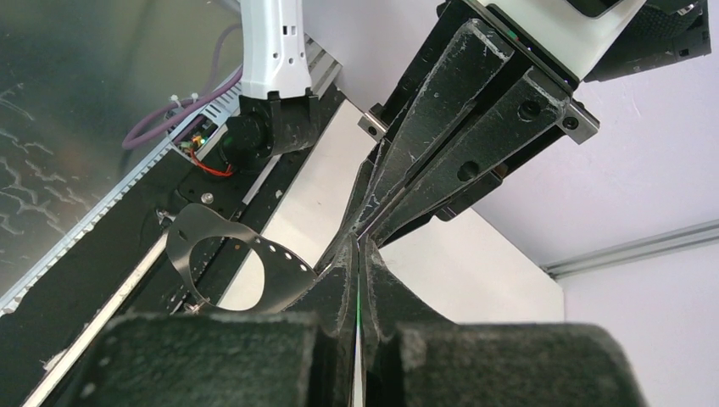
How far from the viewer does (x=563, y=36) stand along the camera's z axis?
0.429 feet

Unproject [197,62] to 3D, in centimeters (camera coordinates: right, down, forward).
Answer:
(-23.5, -20.2, 51.9)

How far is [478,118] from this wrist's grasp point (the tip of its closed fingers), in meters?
0.071

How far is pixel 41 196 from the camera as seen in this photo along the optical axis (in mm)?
355

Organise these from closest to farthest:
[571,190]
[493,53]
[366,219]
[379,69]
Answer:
[493,53] < [366,219] < [379,69] < [571,190]

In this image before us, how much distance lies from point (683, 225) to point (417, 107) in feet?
2.834

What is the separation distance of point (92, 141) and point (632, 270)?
3.280ft

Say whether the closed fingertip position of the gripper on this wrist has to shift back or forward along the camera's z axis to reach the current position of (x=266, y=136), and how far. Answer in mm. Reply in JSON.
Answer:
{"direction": "forward", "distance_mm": 245}

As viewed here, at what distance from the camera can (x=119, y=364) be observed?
0.099 feet

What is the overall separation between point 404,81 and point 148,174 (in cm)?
36.5

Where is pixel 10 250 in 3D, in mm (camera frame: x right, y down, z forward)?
(-318, 42, 327)

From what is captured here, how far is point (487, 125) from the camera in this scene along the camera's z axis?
0.472ft

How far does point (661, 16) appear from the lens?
0.164 metres

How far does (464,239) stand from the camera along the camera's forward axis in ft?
2.425

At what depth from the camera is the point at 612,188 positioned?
28.46 inches

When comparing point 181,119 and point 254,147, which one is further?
point 181,119

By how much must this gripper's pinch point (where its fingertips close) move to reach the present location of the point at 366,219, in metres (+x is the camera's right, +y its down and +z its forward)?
(0.003, -0.010, 0.010)

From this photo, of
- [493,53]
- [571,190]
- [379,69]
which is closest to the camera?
[493,53]

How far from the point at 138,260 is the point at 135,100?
201 millimetres

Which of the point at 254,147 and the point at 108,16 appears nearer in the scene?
the point at 254,147

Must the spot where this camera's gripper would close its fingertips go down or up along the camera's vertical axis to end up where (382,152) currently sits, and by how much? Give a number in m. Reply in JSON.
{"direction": "up", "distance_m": 0.044}

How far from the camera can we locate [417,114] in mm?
152

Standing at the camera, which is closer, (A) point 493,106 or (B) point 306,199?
(A) point 493,106

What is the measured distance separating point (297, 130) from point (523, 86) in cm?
30.6

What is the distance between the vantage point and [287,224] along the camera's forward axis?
515mm

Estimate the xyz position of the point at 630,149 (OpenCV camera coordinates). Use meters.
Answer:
(0.483, -0.097, 0.652)

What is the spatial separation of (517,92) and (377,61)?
59.0cm
